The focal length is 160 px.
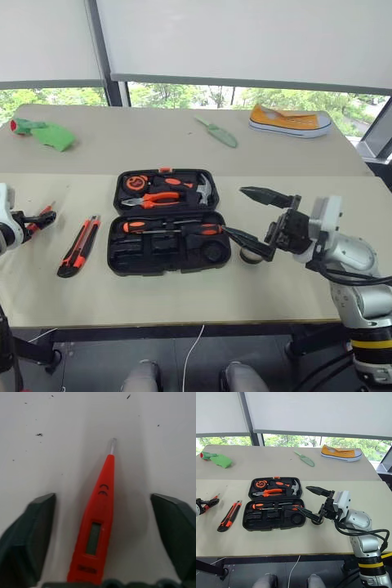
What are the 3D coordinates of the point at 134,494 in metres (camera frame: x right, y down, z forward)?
(0.023, 0.003, 0.105)

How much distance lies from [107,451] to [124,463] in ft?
0.048

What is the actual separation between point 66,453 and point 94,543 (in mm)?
64

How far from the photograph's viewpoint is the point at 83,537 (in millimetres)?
81

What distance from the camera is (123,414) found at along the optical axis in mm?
124

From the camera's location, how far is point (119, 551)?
0.093 metres

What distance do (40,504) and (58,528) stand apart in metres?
0.026

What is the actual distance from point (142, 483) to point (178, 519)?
0.038 m

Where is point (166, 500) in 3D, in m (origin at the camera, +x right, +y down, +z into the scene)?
(0.035, 0.006, 0.085)

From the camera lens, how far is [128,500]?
10.4 cm

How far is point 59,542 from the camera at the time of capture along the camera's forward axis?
0.307ft

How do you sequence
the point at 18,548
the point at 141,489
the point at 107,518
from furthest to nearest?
the point at 141,489 → the point at 107,518 → the point at 18,548

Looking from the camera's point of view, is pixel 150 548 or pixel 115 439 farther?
pixel 115 439

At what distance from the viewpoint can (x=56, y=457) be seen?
0.110 meters

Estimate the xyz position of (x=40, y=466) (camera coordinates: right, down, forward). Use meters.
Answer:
(-0.039, -0.016, 0.108)

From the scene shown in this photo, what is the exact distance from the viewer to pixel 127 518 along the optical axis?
100mm

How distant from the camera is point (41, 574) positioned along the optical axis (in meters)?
0.071

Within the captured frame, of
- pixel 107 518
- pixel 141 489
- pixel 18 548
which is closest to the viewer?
pixel 18 548

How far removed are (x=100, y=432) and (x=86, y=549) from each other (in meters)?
0.082

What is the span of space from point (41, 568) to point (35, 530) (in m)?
0.019

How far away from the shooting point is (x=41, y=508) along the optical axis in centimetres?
7.5

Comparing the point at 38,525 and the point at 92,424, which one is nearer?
the point at 38,525

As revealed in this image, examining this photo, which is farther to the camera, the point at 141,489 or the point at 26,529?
the point at 141,489
